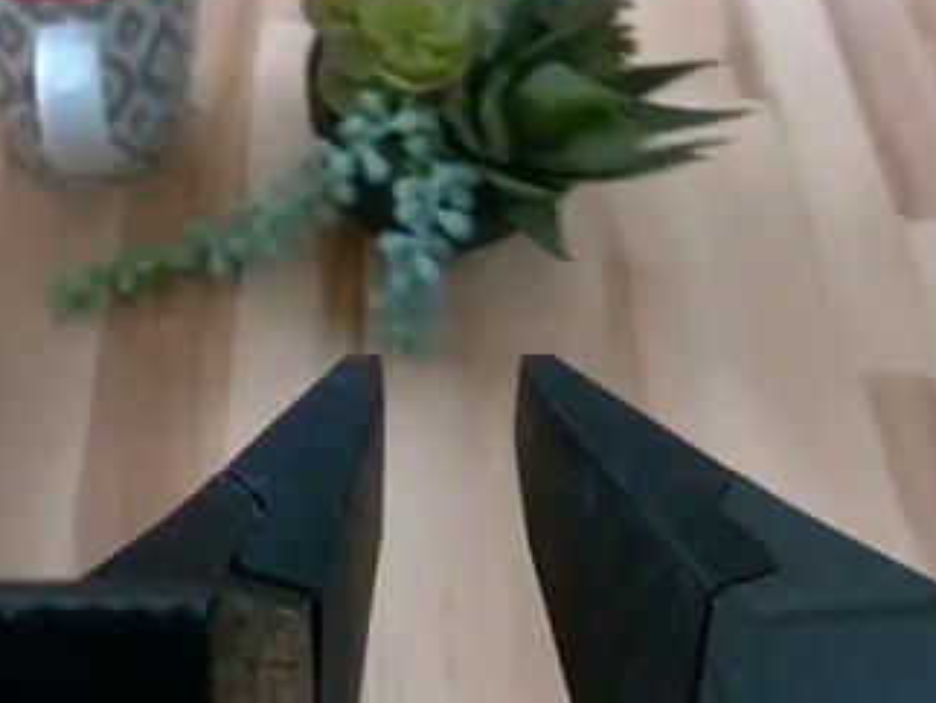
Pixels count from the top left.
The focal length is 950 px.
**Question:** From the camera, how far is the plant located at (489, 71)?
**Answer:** 275 mm

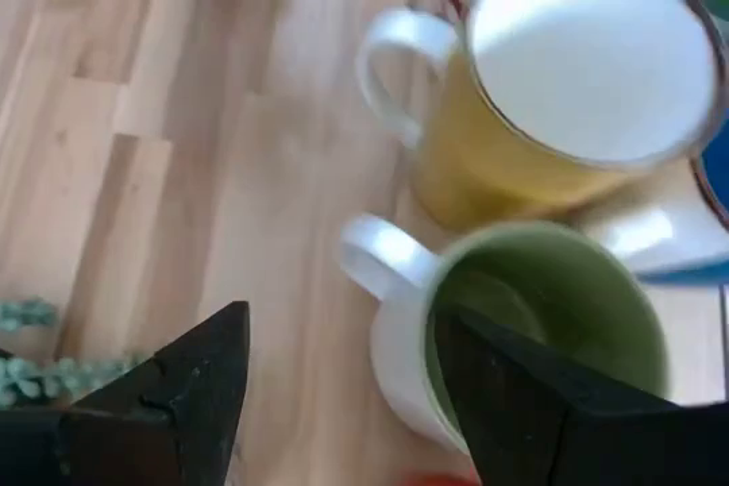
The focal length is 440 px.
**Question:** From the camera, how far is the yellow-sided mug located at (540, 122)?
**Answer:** 149 mm

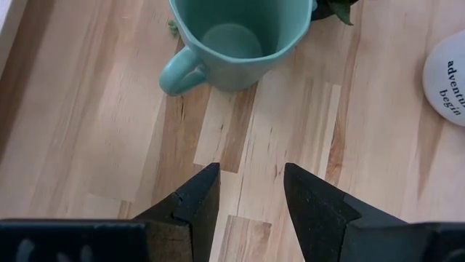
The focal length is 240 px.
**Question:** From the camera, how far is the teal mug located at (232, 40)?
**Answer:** 236 mm

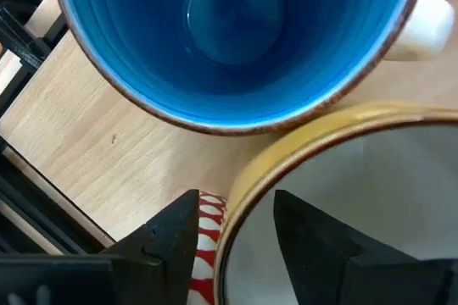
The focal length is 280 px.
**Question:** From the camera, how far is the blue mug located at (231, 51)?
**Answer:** 162 mm

